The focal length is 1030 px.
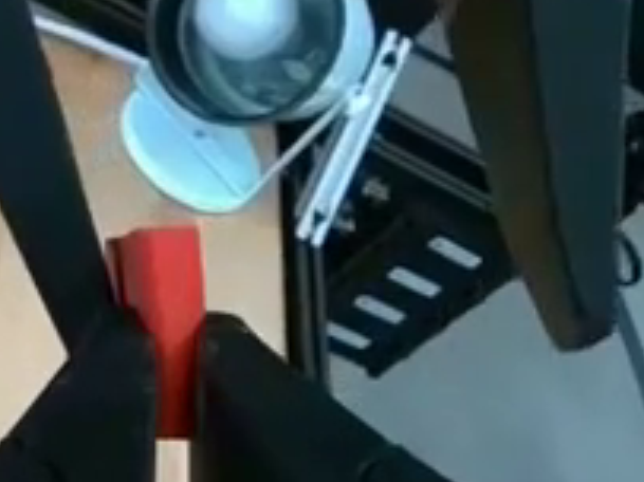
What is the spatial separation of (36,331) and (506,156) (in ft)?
1.35

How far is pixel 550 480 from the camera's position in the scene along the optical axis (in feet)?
7.77

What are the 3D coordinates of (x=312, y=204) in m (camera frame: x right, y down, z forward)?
(-0.010, -0.025, 0.727)

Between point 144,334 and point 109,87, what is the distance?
2.005ft

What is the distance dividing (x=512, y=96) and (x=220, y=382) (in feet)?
0.26

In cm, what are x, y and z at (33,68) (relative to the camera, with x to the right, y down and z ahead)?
(-3.7, -2.2, 12.7)

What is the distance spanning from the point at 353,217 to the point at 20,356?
0.40 m

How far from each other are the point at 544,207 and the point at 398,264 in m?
0.74

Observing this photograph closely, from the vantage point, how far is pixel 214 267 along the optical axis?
2.127ft

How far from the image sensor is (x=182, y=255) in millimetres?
105

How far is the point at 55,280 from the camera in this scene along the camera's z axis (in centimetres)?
12.9

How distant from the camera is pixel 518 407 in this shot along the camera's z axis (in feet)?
8.09

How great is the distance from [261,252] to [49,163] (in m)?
0.56

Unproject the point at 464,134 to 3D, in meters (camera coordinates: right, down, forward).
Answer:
(0.122, -0.098, 0.994)

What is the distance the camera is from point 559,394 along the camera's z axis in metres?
2.60

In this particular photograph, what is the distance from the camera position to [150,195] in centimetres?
64.8

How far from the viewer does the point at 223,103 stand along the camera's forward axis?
0.62m

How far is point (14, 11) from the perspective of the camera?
0.13 m
